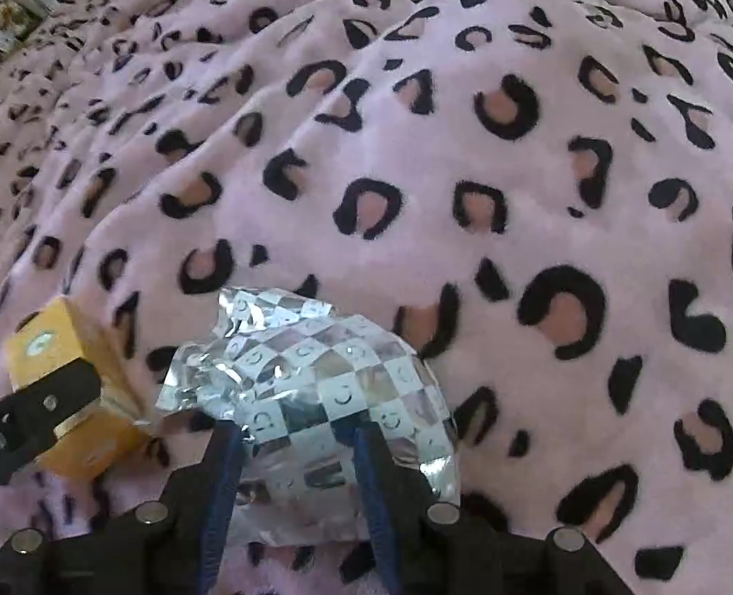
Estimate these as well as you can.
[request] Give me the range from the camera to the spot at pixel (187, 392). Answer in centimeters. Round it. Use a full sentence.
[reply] The z-distance from the camera to the spot at pixel (187, 392) is 15 cm.
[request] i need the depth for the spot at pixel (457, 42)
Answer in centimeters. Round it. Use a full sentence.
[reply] The spot at pixel (457, 42) is at a depth of 20 cm.
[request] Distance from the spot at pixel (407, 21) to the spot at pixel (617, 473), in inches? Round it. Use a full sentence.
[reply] The spot at pixel (407, 21) lies at a distance from the spot at pixel (617, 473) of about 11 in.
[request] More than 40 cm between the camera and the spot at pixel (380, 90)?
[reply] No.
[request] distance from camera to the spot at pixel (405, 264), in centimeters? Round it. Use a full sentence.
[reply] The camera is separated from the spot at pixel (405, 264) by 17 cm.
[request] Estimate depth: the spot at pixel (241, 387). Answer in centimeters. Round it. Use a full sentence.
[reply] The estimated depth of the spot at pixel (241, 387) from the camera is 14 cm.
